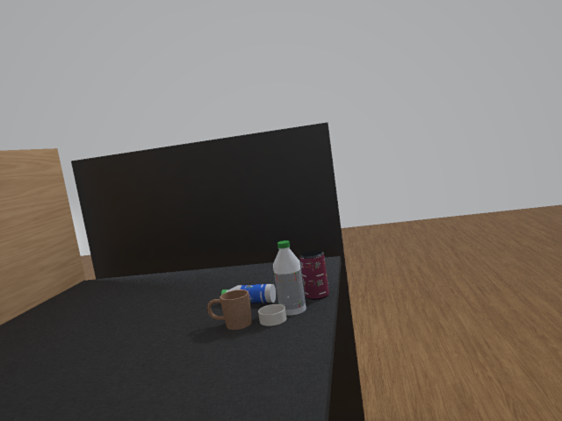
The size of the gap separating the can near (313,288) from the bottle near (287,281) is 38 mm.
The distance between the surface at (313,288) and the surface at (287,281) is 118 mm.
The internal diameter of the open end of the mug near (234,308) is 64 mm.
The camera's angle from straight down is 82°.
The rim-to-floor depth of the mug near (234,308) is 70 mm.
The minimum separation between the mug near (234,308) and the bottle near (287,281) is 74 mm.
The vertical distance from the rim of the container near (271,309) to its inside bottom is 25 mm.
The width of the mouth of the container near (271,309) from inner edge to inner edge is 62 mm.
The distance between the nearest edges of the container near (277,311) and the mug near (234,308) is 18 mm.
